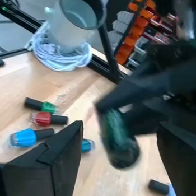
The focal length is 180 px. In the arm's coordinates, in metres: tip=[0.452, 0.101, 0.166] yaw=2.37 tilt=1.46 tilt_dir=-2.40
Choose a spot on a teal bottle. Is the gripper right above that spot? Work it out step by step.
Teal bottle: at (117, 136)
Spot straight below the gripper: (118, 126)
Error right in the picture: about -0.003 m
Error up in the picture: about -0.013 m
Picture right, in the arm's axes = (cos(yaw), sin(yaw)) = (cos(2.37), sin(2.37)) = (-0.717, 0.697)
Picture up, in the arm's axes = (-sin(yaw), cos(yaw)) = (-0.697, -0.717)
Move = error right * picture right + error up * picture up = -0.003 * (-0.717, 0.697) + (-0.013) * (-0.697, -0.717) = (0.011, 0.007) m
Goal = tip + move = (0.452, 0.101) + (0.011, 0.007) = (0.463, 0.108) m
Distance to move = sqrt(0.011^2 + 0.007^2) = 0.013 m
Lined up (within 0.02 m)? 0.013 < 0.02, so yes
